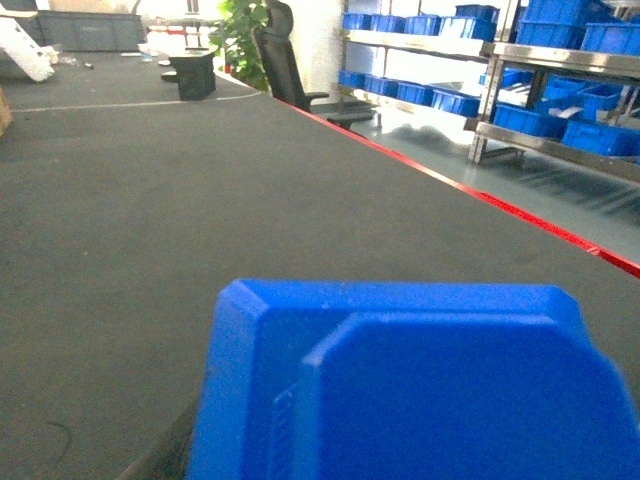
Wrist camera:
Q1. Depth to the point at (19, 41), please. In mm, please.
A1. 1441 mm

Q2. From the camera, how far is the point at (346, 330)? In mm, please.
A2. 51 mm

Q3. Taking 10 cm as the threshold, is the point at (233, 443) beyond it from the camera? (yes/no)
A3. No

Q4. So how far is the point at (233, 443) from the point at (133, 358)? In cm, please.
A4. 35.3 cm

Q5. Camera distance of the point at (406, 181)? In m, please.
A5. 0.789 m

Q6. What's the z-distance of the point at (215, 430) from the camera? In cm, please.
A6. 6.7 cm

